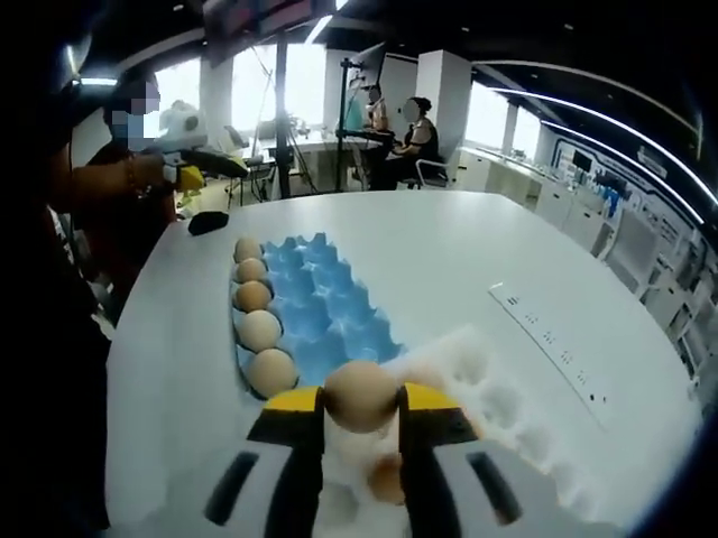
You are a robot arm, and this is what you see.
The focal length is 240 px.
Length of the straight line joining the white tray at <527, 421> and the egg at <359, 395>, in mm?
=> approx. 165 millimeters
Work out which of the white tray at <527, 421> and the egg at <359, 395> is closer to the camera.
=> the egg
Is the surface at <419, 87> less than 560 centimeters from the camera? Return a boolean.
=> true
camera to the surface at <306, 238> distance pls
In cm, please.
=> approx. 41 centimeters
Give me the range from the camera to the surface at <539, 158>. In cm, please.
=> approx. 481 centimeters
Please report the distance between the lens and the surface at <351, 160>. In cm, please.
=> approx. 204 centimeters
